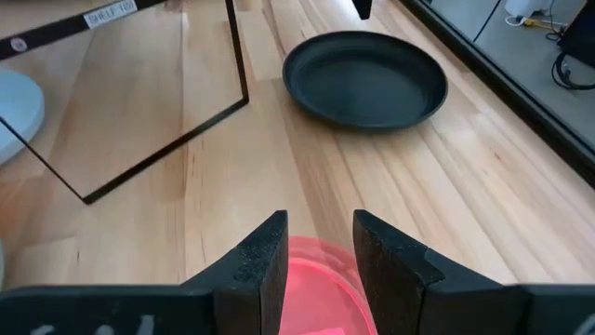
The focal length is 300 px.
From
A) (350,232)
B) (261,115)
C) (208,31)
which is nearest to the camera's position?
(350,232)

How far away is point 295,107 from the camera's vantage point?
1.191 ft

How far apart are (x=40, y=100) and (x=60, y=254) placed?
20.2cm

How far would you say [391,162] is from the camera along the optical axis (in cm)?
31.1

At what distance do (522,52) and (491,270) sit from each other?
240.3cm

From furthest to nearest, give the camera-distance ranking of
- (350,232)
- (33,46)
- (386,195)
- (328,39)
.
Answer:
(328,39) → (386,195) → (350,232) → (33,46)

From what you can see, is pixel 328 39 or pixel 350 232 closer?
pixel 350 232

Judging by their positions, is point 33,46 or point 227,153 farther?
point 227,153

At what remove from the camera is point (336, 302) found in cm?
22.6

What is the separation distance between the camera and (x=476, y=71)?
0.408 m

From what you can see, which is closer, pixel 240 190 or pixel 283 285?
pixel 283 285

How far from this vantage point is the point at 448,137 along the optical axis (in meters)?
0.335

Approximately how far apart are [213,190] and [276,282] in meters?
0.223

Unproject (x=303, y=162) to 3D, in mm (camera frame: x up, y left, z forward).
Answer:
(7, -8, 310)

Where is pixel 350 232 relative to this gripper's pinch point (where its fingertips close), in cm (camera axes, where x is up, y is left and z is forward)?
(-3.6, -3.7, 15.2)

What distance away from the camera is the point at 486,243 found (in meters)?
0.256

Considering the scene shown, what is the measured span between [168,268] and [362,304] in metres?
0.154

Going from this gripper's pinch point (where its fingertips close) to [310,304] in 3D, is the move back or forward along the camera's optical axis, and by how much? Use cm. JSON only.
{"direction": "forward", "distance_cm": 11.5}

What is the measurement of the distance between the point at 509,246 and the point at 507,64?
2174mm

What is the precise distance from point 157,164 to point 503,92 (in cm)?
41.8

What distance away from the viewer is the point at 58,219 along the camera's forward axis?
267mm

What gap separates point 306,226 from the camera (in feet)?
0.868

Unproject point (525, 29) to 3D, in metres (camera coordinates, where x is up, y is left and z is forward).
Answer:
(1.031, -1.697, 2.197)

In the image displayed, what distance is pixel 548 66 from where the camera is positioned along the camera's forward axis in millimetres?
1900

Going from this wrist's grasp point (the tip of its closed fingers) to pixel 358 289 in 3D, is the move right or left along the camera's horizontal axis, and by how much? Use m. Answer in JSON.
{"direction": "right", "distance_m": 0.038}

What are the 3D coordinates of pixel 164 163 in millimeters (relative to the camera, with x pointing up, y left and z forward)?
(6, 135, 308)

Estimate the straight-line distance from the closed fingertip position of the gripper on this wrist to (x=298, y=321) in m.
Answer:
0.142
